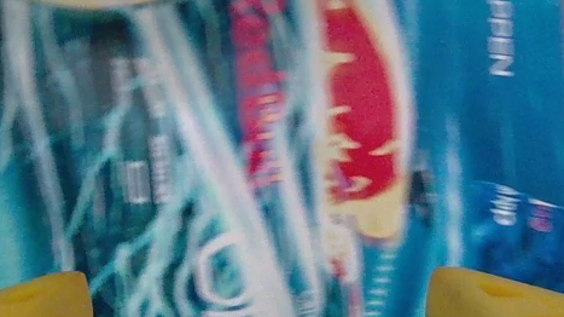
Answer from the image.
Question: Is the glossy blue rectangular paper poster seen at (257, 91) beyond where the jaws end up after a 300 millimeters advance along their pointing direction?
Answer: no

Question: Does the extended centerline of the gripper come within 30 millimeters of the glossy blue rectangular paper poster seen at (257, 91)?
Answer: yes

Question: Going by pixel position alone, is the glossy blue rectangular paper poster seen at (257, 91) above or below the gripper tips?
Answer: above

